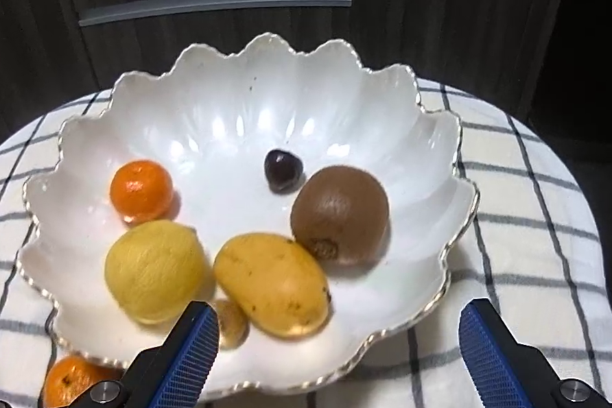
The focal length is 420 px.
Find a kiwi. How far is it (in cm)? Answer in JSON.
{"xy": [340, 212], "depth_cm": 23.5}
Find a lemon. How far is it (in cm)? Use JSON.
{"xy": [158, 267], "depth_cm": 20.8}
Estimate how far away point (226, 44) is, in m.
0.810
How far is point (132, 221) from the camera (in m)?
0.268
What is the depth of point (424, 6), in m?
0.747
